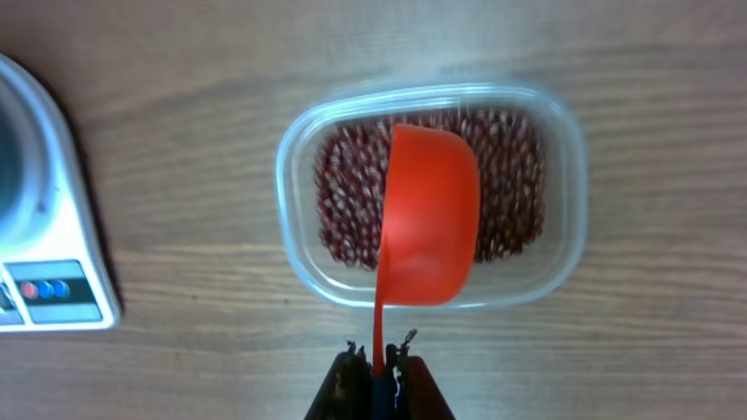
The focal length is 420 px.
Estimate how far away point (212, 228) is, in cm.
31.6
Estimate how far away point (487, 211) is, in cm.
25.4
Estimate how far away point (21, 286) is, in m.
0.329
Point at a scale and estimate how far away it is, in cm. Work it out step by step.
Position in the image: (47, 284)
Edges: (50, 96), (50, 329)
Size in the image = 329 - 96 = 233 px
Real size ≈ 18.5 cm
Distance = focal length * real size / size in the image = 420 * 18.5 / 233 = 33.3 cm
